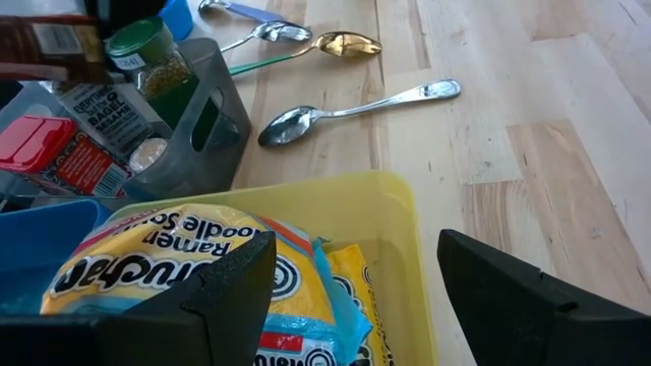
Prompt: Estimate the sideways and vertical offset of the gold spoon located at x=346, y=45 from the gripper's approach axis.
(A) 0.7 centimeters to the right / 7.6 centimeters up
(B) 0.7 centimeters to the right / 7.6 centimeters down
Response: (A) 0.7 centimeters to the right / 7.6 centimeters up

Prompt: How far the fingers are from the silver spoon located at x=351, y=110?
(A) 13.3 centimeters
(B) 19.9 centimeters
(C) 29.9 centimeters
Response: (B) 19.9 centimeters

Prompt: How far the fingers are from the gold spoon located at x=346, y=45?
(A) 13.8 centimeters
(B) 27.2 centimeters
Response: (B) 27.2 centimeters

